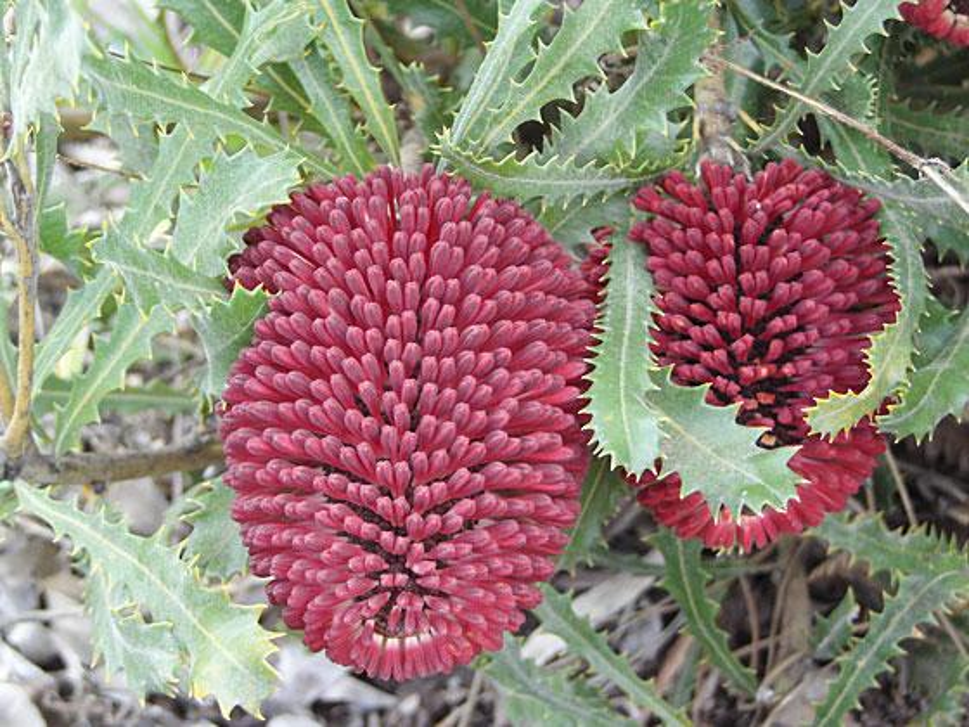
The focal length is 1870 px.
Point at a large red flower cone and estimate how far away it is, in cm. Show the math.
Location: (405, 418)
Opposite edges: (402, 677), (412, 175)
Apparent size = √((412 − 402)² + (677 − 175)²) = 502 px
Physical size ≈ 8.9 cm
Depth = focal length × physical size / apparent size = 1870 × 8.9 / 502 = 33.2 cm
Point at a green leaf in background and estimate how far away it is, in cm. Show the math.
Location: (172, 601)
Opposite edges: (19, 483), (269, 691)
Apparent size = √((269 − 19)² + (691 − 483)²) = 325 px
Physical size ≈ 6.0 cm
Depth = focal length × physical size / apparent size = 1870 × 6.0 / 325 = 34.5 cm
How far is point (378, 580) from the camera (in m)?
0.324
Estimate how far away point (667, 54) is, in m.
0.365
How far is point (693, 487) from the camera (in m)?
0.348
